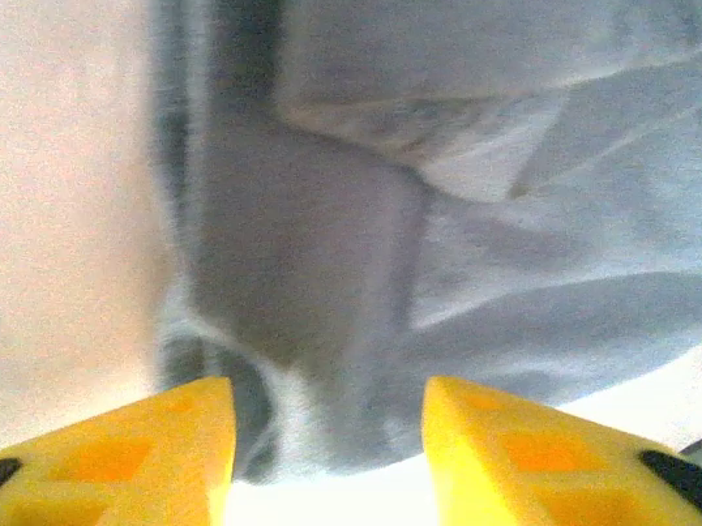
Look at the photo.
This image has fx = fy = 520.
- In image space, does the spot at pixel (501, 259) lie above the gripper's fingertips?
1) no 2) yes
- 2
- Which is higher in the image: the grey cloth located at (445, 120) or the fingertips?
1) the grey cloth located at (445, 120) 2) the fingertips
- 1
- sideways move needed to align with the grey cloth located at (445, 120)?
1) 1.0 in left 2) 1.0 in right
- 2
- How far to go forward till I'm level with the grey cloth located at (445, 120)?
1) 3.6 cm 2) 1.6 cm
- 1
